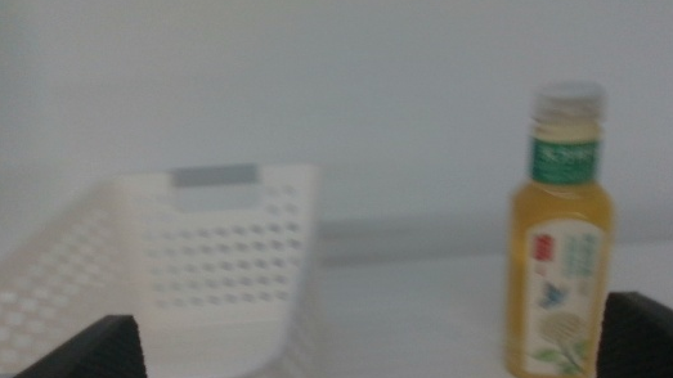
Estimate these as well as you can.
Q1. Depth estimate for the spot at (x=635, y=94), please. No need to be exact. Don't use digits.
A1. five hundred sixty millimetres

Q2. How do the spot at (x=448, y=148) and the dustbin at (x=214, y=275) compare, which is closer to the camera?
A2. the dustbin at (x=214, y=275)

Q3. How far does the camera sit from the spot at (x=246, y=248)? No need to be exact. Don't use digits.
A3. four hundred ninety millimetres

Q4. What's the straight distance from the spot at (x=635, y=94) over to the dustbin at (x=214, y=275)? No need to be exact. Don't use digits.
A4. four hundred thirty millimetres

